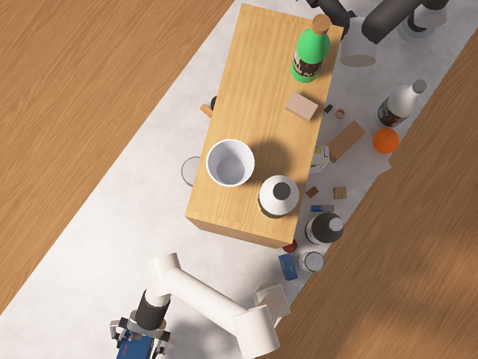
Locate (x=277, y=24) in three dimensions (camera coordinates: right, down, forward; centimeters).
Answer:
(8.0, -32.3, 118.5)

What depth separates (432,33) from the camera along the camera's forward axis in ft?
5.400

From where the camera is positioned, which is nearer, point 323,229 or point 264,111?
point 264,111

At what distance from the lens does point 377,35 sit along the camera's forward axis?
1.305 m

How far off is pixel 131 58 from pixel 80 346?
1224 millimetres

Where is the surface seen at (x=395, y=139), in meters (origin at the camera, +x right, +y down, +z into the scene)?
(0.431, -0.110, 1.570)

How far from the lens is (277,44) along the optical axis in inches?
46.41

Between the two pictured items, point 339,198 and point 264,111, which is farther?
point 339,198

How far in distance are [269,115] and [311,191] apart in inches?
19.24

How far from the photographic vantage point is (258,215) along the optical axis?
44.41 inches

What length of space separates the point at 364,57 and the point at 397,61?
391mm

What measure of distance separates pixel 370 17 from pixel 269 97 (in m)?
0.343

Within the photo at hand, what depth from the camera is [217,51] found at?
5.480ft

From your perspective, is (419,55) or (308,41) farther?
(419,55)

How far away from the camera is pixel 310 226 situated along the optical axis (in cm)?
147.5

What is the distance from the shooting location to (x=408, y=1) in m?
1.254

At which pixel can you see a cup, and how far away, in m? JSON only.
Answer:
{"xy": [230, 162], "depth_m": 1.139}

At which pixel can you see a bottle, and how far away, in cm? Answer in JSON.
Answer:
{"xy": [324, 229], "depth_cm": 136.7}

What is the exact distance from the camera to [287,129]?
3.784ft
